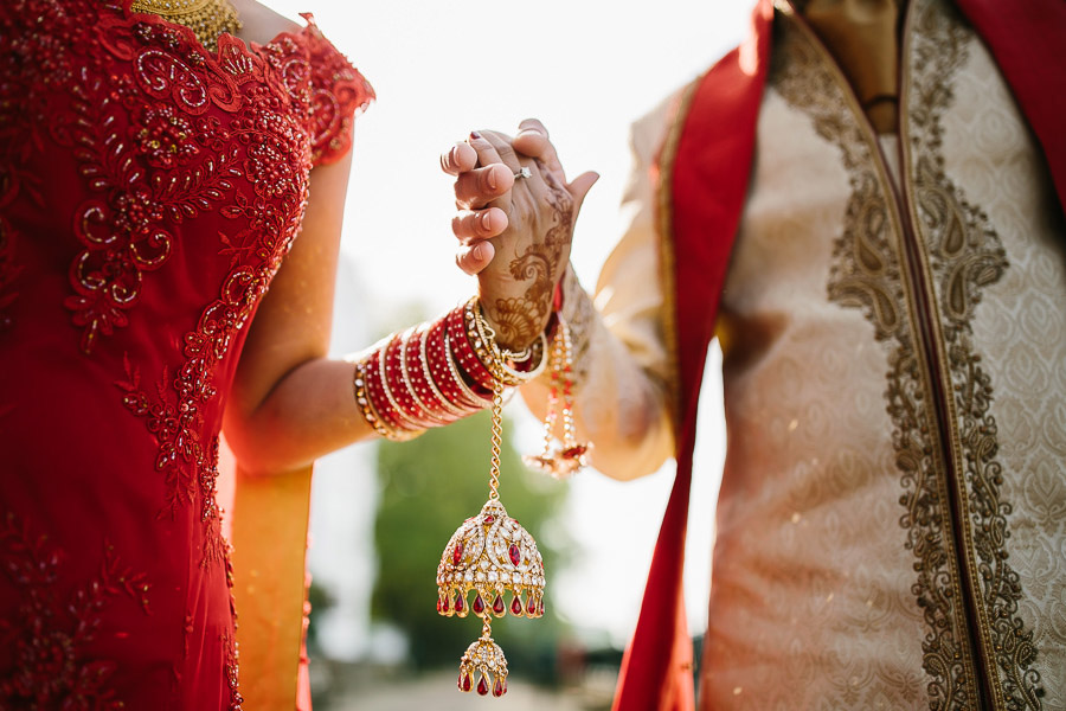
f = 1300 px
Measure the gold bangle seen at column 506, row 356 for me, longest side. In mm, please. Estimated 65 mm.
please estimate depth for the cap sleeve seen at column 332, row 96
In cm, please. The camera is 95 cm from the cap sleeve seen at column 332, row 96.
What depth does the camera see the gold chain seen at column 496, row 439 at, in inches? Its depth is about 36 in.
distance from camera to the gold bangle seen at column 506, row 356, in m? 0.90 m from the camera.
